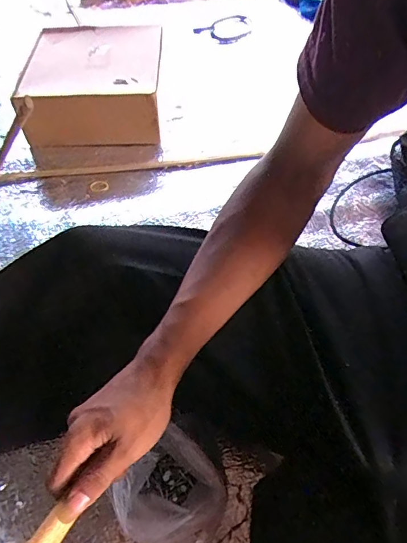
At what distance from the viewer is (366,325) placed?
42.2 centimetres

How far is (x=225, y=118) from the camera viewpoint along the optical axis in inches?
40.43

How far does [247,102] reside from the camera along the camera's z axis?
1072 mm

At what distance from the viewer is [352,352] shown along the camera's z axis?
1.372 ft

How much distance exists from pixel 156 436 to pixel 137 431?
0.055 ft

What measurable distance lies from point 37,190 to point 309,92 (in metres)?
0.545

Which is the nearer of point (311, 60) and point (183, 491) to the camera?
point (311, 60)

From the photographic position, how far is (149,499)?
385 millimetres

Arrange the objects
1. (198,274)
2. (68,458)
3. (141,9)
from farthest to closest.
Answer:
(141,9) > (198,274) > (68,458)

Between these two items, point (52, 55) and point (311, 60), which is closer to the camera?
point (311, 60)

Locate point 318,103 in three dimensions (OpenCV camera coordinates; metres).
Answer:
(0.083, -0.121, 0.322)

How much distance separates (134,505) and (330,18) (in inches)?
16.47

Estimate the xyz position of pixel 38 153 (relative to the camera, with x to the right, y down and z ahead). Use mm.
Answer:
(-302, -215, 788)

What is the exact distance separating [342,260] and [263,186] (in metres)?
0.133

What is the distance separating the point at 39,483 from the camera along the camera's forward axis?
1.433 feet

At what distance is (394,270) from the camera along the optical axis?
0.426 metres

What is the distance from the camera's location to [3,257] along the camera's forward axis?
2.058ft

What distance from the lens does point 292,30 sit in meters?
1.183

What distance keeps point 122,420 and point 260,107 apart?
0.954 m

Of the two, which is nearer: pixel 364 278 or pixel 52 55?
pixel 364 278

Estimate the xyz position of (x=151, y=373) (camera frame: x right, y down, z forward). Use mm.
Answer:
(-42, 83, 345)

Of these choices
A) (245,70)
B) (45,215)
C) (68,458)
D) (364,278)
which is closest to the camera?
(68,458)

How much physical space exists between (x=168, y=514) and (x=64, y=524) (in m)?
0.102
